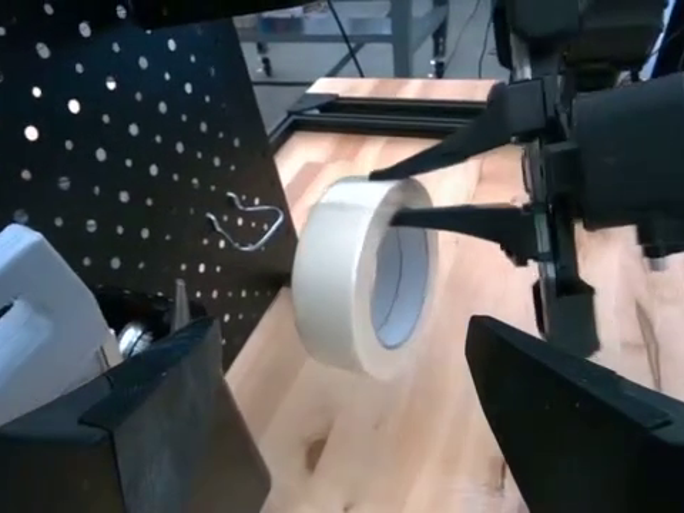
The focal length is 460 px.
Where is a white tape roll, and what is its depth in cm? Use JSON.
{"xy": [364, 268], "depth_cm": 22.0}
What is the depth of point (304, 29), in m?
2.367
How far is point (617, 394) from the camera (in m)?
0.068
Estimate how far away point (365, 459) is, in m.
0.307
